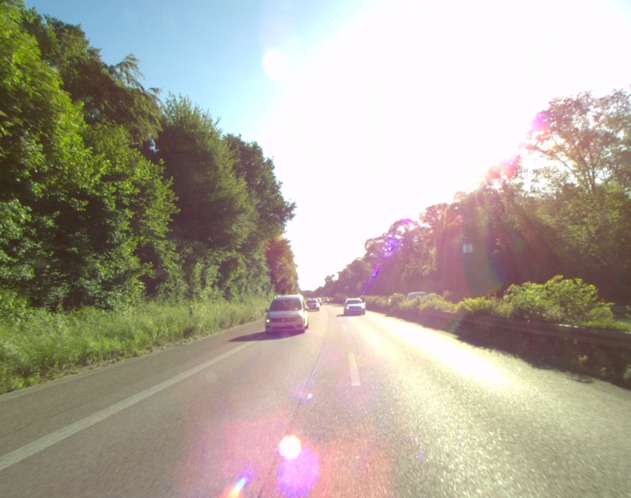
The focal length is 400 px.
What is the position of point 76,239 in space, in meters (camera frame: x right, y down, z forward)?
(-9.45, -0.21, 17.71)

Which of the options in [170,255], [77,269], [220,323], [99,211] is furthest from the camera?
[170,255]

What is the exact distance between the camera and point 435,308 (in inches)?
767

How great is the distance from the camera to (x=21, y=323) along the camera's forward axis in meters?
12.8

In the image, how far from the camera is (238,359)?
11.6 meters

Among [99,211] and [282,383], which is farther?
[99,211]

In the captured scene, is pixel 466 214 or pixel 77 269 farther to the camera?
pixel 466 214

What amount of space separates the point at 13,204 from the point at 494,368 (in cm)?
1427

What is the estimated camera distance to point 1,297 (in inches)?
531

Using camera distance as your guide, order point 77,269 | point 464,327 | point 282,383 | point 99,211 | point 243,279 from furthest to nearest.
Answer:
point 243,279, point 99,211, point 77,269, point 464,327, point 282,383

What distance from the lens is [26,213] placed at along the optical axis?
13.4m

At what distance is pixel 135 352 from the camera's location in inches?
510

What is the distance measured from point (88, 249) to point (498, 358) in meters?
16.4

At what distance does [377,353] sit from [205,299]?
74.4ft

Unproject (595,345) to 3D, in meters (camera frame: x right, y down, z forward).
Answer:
(5.42, 1.85, 7.06)

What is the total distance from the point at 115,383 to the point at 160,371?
4.46 feet

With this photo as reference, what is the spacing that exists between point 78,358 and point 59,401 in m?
3.27

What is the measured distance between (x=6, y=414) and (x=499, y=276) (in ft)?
159

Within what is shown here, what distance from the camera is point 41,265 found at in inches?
627

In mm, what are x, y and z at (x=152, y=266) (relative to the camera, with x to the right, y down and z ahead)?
(-8080, 1049, 21598)

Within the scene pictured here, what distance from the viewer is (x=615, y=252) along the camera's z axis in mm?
27558

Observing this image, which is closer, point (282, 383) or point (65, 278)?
point (282, 383)

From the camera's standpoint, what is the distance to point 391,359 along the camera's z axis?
10075 millimetres
